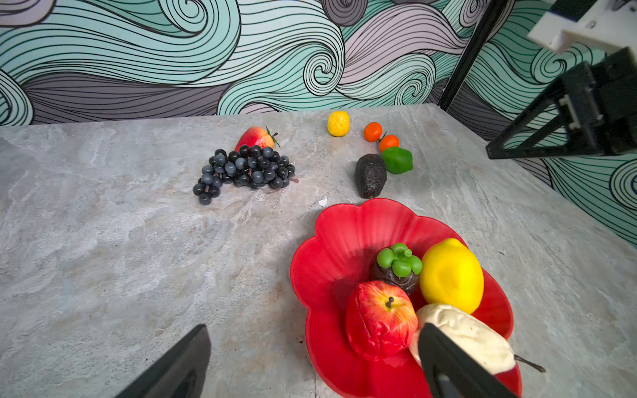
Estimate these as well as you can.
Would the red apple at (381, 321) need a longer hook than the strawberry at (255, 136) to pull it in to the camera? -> No
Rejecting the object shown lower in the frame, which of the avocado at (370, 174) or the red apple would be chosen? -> The avocado
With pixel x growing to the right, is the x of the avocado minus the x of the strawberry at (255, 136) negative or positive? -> Positive
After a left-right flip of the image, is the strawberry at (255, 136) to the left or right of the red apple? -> Right
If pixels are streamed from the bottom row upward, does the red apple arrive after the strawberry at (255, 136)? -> No
